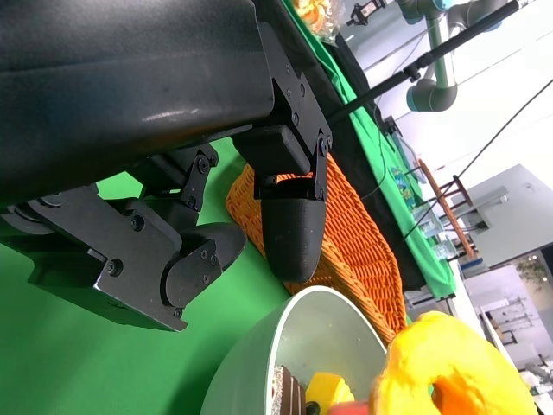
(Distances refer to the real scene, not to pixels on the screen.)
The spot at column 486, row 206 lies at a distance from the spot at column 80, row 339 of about 64 inches.
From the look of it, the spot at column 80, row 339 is 7 inches from the camera.
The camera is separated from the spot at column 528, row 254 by 48 inches.
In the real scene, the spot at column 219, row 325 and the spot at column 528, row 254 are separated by 52 inches, point to point.
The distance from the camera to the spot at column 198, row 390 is 9 inches.
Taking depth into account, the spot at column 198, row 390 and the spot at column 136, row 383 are 2 inches apart.
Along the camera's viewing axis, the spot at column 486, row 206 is 57 inches out.
